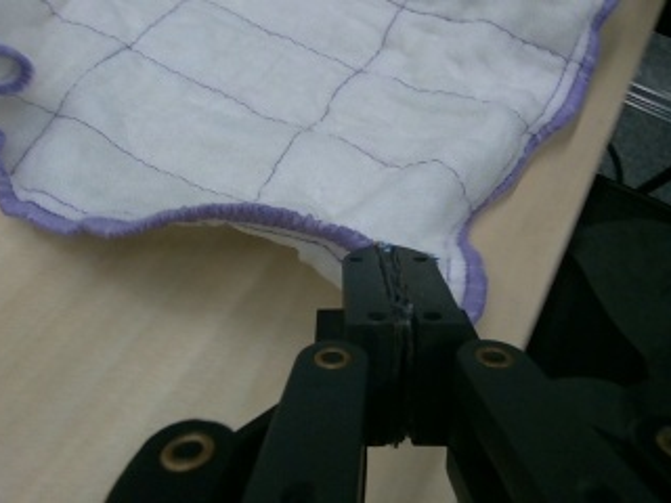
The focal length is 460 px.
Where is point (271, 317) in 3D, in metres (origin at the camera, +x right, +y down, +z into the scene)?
(-0.021, 0.022, 0.150)

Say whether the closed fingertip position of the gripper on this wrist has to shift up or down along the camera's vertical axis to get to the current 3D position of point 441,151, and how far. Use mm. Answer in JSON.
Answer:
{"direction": "up", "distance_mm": 46}

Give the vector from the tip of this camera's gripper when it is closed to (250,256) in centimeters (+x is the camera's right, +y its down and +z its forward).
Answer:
(-4.2, -0.6, 4.6)

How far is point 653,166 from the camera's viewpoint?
39.42 inches

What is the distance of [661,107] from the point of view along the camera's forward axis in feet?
3.458

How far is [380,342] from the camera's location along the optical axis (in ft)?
0.258

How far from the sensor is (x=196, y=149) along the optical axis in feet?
0.588

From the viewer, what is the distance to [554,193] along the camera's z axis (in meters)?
0.181

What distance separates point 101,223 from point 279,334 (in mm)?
72

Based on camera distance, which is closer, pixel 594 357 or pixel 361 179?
pixel 361 179

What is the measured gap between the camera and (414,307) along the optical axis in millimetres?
83

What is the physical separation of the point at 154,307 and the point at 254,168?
0.207ft

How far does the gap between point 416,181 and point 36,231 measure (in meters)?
0.134

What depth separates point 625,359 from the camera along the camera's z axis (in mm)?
243

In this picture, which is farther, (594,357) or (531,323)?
(594,357)

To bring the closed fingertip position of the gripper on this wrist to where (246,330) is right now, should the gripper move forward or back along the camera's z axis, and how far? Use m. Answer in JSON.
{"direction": "forward", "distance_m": 0.034}

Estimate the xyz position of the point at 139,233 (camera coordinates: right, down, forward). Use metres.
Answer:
(-0.069, -0.006, 0.161)

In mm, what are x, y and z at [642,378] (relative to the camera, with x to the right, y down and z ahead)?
(165, 68, 238)

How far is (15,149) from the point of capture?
17.3 cm

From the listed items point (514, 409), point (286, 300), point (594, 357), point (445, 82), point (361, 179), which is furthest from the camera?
point (594, 357)

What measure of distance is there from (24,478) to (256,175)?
0.384ft

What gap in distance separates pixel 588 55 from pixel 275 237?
0.544ft

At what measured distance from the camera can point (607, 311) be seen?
255 mm

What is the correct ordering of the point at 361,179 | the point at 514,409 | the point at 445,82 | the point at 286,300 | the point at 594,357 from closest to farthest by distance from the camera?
1. the point at 514,409
2. the point at 286,300
3. the point at 361,179
4. the point at 445,82
5. the point at 594,357

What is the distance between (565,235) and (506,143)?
1.70 inches

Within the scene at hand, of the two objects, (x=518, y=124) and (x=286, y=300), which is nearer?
(x=286, y=300)

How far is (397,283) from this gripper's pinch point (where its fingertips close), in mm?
19
